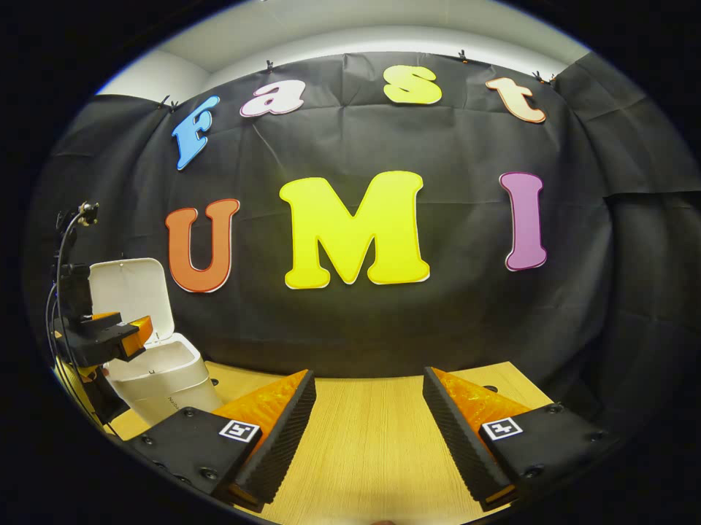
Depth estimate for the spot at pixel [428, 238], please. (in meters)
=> roughly 0.527m
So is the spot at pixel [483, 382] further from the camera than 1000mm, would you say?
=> no
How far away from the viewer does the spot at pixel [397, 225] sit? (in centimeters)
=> roughly 53.1cm
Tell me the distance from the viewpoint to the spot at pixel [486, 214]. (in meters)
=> roughly 0.506m
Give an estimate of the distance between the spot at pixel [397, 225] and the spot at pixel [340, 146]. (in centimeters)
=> roughly 29.2cm
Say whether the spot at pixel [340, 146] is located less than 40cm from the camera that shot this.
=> no
